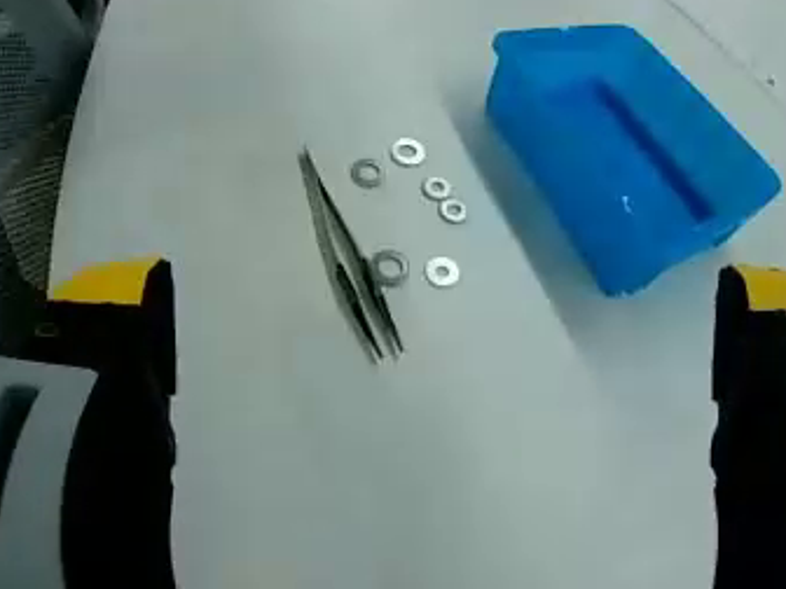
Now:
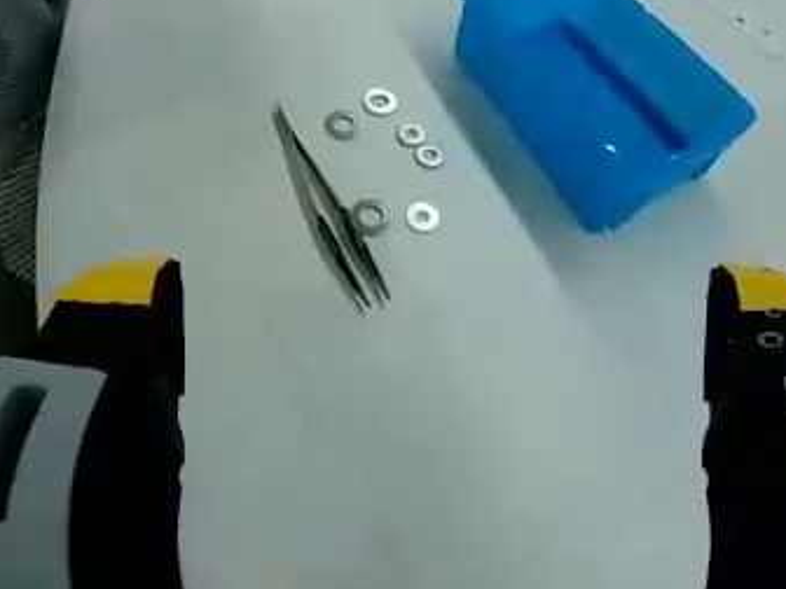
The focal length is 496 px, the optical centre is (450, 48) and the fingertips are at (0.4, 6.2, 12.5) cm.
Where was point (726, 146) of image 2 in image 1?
[750, 215]
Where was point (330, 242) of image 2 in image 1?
[348, 291]
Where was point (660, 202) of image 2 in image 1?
[680, 268]
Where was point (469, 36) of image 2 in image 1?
[501, 92]
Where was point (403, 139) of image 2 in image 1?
[428, 191]
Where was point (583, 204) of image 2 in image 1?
[604, 268]
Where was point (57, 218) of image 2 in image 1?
[75, 233]
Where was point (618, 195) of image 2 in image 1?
[639, 261]
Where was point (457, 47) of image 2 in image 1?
[488, 102]
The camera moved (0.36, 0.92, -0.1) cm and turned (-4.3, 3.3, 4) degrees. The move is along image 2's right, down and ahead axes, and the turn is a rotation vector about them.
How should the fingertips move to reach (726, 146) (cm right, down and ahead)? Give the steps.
Match in image 1: (750, 215)
Lens distortion: too large to triangulate
Depth ≈ 22.7 cm
Right of the camera ≈ 14.4 cm
Down from the camera ≈ 5.1 cm
From the fingertips = (right, down, depth) - fingertips = (14.4, 5.1, 22.7) - (0.4, 6.2, 12.5) = (14.0, -1.1, 10.2) cm
Between the fingers? no
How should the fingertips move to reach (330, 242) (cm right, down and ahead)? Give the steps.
Match in image 1: (348, 291)
Lens distortion: too large to triangulate
Depth ≈ 20.4 cm
Right of the camera ≈ -5.3 cm
Down from the camera ≈ 8.6 cm
From the fingertips = (right, down, depth) - fingertips = (-5.3, 8.6, 20.4) - (0.4, 6.2, 12.5) = (-5.7, 2.4, 7.9) cm
Between the fingers? no
